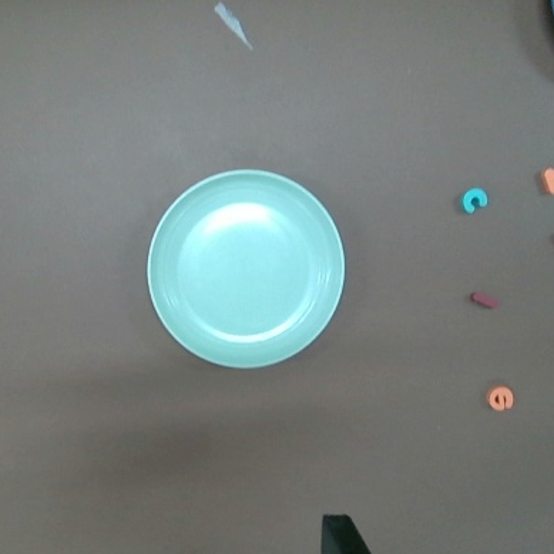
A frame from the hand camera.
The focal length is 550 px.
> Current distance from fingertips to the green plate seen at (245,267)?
429 mm.
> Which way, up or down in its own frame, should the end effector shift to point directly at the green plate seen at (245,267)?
Up.
